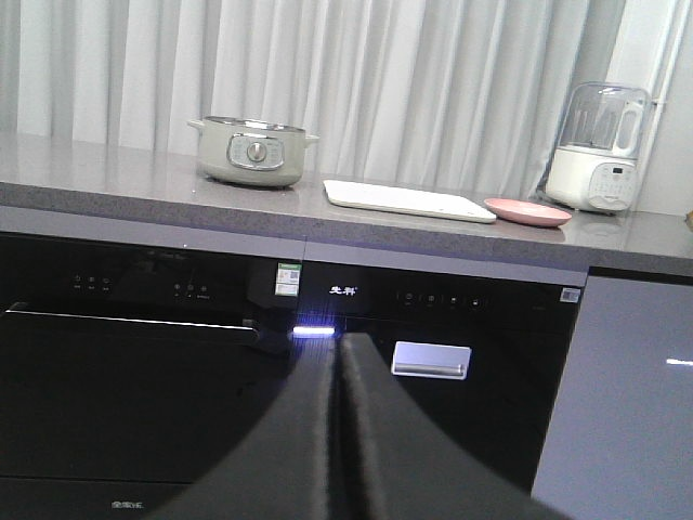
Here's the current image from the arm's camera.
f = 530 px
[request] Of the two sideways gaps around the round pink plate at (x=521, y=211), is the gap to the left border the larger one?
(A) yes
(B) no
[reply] (A) yes
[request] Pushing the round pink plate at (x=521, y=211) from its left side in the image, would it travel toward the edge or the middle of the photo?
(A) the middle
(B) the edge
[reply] (B) the edge
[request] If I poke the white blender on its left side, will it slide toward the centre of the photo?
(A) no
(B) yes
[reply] (A) no
